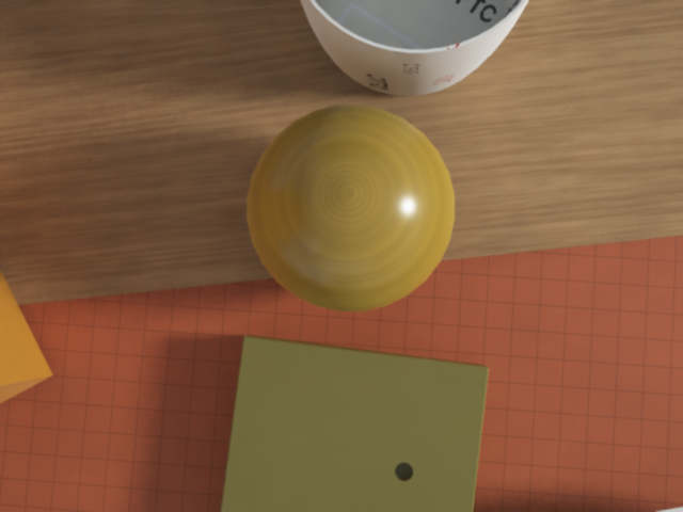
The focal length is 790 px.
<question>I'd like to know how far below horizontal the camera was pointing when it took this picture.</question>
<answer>About 85°.</answer>
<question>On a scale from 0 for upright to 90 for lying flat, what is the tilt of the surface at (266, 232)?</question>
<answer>About 37°.</answer>
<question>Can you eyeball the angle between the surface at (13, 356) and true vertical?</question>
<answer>About 0°.</answer>
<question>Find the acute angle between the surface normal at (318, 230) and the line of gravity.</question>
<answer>About 23°.</answer>
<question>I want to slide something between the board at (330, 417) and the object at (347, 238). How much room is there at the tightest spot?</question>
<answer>About 18 mm.</answer>
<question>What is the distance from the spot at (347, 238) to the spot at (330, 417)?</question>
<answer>About 84 mm.</answer>
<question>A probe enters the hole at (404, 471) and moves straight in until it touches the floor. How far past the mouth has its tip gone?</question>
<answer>About 5 mm.</answer>
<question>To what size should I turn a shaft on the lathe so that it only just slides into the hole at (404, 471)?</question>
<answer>About 7 mm.</answer>
